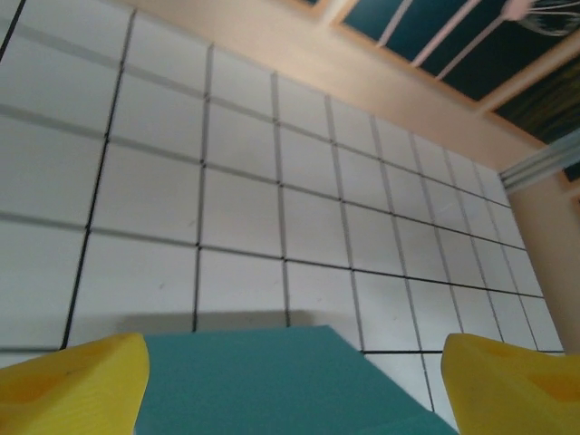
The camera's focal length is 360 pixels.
less depth (the spot at (57, 37) vs the spot at (407, 147)) = spot at (57, 37)
the spot at (394, 279) camera range (inches) = 19
the spot at (494, 273) depth (inches) = 25
